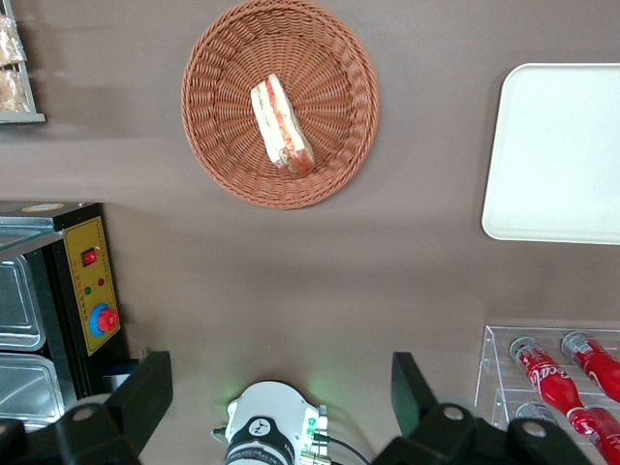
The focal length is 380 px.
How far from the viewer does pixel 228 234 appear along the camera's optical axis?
0.669 m

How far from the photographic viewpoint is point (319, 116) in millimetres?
586

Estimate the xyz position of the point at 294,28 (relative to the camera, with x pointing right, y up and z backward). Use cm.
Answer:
(-2.7, 30.2, -54.1)

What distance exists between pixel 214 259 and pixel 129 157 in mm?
228

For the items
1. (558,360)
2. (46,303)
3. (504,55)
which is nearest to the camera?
(504,55)

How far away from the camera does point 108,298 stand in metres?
0.693

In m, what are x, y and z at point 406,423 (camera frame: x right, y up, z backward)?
(0.031, -0.062, -0.123)

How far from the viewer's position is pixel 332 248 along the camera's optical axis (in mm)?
655

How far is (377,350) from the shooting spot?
0.706m

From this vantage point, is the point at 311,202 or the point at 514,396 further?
the point at 514,396

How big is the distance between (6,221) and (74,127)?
189 millimetres

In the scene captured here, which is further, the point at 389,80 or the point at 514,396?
the point at 514,396

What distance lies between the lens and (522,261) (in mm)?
626

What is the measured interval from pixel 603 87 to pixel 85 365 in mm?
923

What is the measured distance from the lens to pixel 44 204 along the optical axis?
0.649 m

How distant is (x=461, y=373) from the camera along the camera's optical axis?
2.303 ft

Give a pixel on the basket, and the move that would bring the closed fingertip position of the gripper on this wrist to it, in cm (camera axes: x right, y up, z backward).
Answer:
[225,126], offset (-12.9, 23.2, -44.1)

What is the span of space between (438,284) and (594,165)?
0.297 meters
